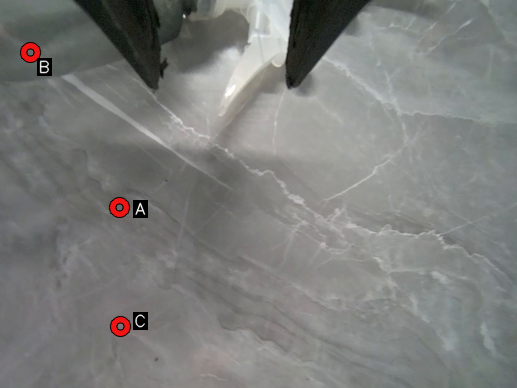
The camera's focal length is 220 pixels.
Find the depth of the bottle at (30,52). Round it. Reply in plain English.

The z-distance from the camera to the bottle at (30,52) is 11 centimeters.

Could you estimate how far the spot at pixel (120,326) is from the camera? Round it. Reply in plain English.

The range from the camera to the spot at pixel (120,326) is 12 centimeters.

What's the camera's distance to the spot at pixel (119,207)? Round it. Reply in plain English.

The range from the camera to the spot at pixel (119,207) is 12 centimeters.

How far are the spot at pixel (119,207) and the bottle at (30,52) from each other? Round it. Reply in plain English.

The vector from the spot at pixel (119,207) to the bottle at (30,52) has a length of 10 centimeters.

